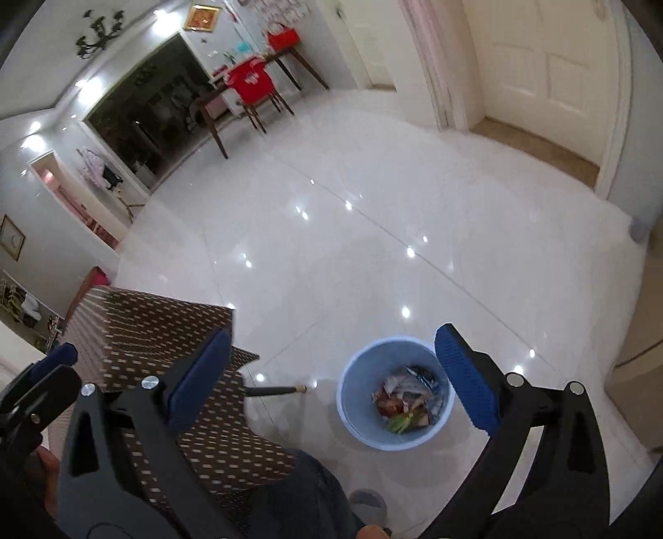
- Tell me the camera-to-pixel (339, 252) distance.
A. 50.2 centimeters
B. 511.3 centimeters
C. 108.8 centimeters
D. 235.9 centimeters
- C
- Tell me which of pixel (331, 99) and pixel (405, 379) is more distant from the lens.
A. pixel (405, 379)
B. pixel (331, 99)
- B
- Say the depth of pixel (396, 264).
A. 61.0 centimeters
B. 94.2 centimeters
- B
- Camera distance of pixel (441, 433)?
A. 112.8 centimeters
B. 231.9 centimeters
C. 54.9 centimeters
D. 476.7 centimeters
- C
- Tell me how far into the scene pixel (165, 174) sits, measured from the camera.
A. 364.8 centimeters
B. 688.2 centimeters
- A
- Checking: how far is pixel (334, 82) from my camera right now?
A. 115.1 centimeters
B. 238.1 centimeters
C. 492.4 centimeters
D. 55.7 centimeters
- B
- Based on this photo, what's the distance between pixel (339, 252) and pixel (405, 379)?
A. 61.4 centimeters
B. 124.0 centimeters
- A
